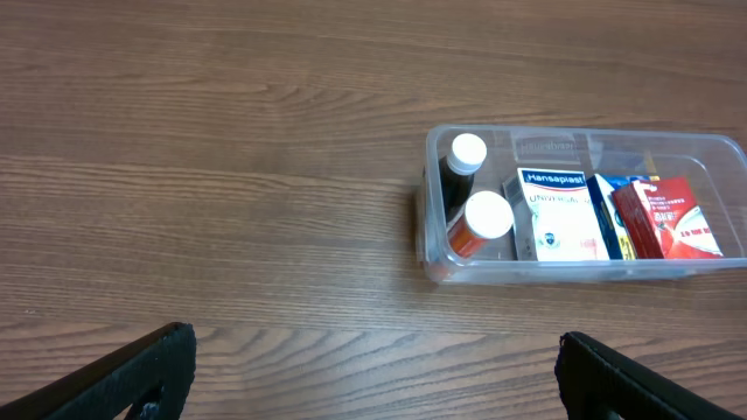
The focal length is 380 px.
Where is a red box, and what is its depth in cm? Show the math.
Location: (657, 204)
Opposite edges: (630, 239), (700, 209)
Size in pixels = sqrt((700 - 630)^2 + (239 - 209)^2) = 76 px
Physical size ≈ 7.7 cm
Distance = focal length * physical size / size in pixels = 380 * 7.7 / 76 = 38.5 cm
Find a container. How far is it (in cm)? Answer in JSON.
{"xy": [702, 158], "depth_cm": 38.6}
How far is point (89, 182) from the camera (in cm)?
38.1
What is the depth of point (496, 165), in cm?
39.2
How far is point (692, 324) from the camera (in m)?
0.397
